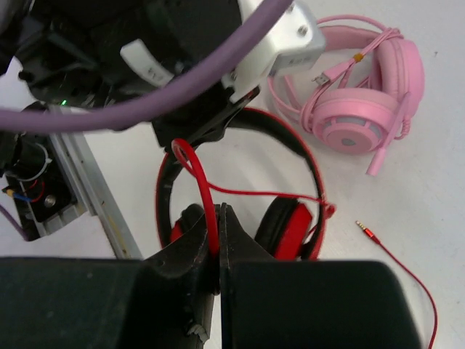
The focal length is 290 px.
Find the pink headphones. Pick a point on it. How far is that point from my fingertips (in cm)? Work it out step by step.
Where the fingertips would meet: pixel (220, 210), depth ≈ 14.9 cm
Pink headphones: pixel (357, 120), depth ≈ 32.2 cm
Forward = object depth - fingertip depth = 32.2 - 14.9 = 17.3 cm
Right of the fingertips ≈ 14.9 cm
Down from the fingertips ≈ -8.3 cm
Distance = √(forward² + right² + down²) = √(17.3² + 14.9² + (-8.3)²) = 24.3 cm
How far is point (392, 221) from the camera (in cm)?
37.2
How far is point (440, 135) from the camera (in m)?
0.391
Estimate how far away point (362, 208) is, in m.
0.383
